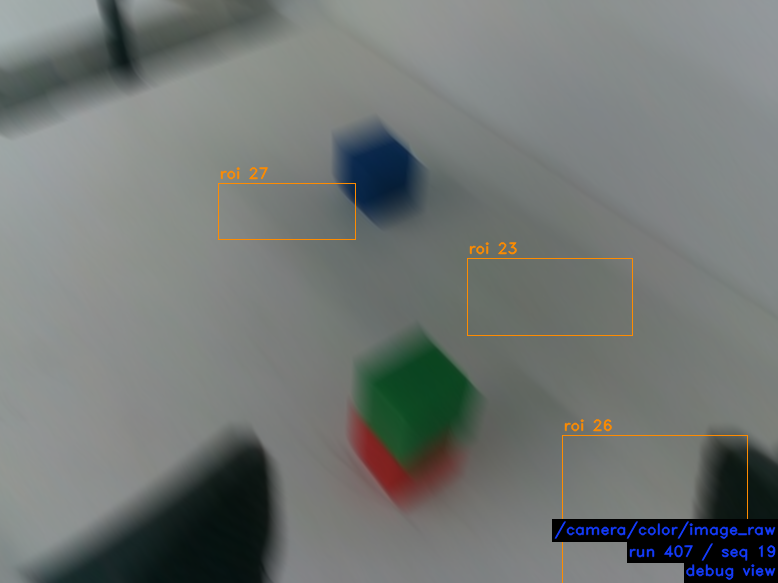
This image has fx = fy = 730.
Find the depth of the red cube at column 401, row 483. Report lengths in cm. 46.5
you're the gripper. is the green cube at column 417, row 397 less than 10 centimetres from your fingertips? No
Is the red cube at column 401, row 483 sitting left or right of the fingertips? left
